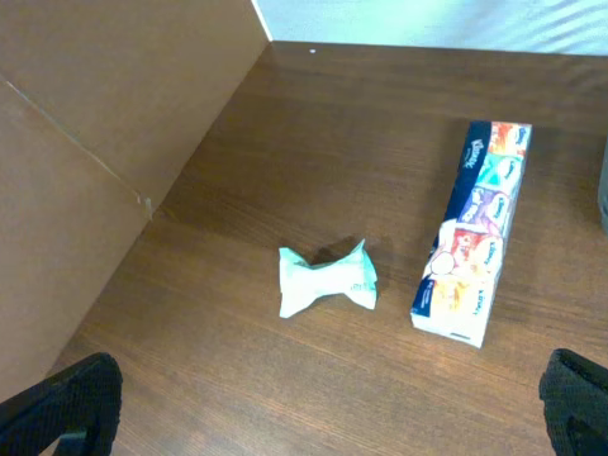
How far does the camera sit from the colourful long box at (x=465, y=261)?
approximately 16.7 in
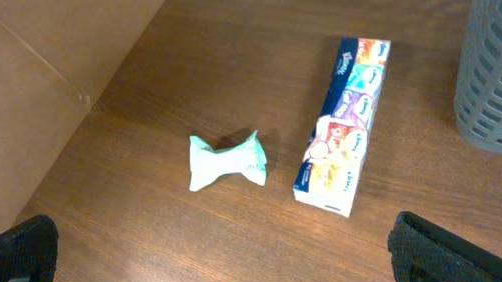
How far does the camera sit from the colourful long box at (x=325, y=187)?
approximately 15.9 in
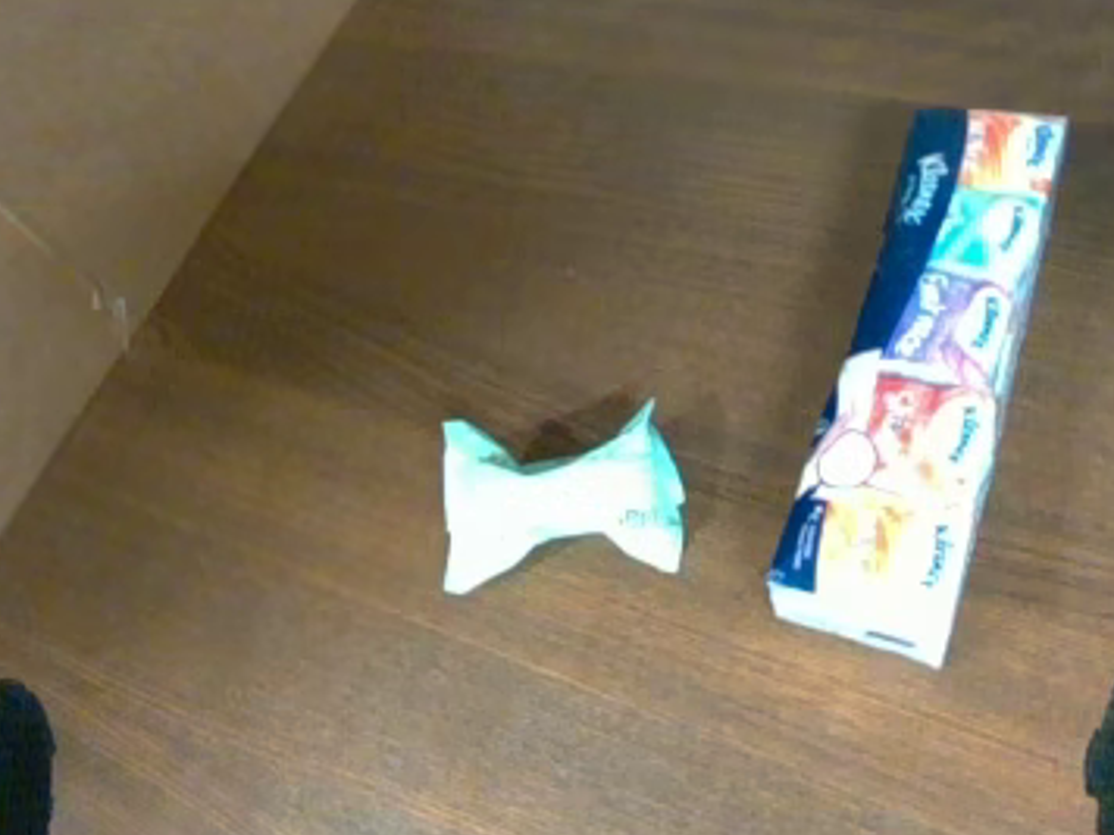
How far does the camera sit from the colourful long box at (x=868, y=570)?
approximately 16.0 in
